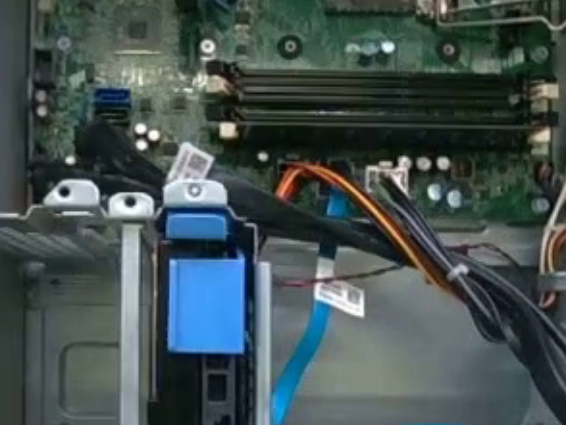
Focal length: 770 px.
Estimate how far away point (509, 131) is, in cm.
33.7
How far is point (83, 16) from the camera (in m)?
0.353
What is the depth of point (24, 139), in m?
0.338
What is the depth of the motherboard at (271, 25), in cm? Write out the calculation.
Physical size ≈ 24.3 cm
Edges: (36, 18), (553, 35)
Size in the image = sqrt((553 - 36)^2 + (35 - 18)^2) = 517 px
Depth = focal length * physical size / size in the image = 770 * 24.3 / 517 = 36.2 cm
